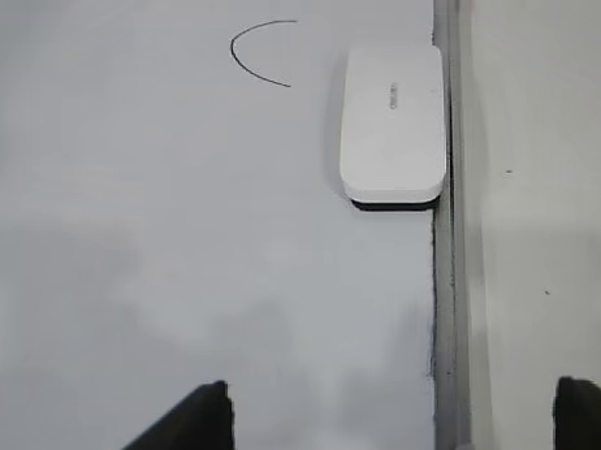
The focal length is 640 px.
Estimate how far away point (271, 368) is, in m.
0.321
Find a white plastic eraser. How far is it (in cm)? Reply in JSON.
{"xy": [392, 148], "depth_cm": 38.2}
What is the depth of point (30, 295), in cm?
34.8
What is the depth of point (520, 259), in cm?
36.5
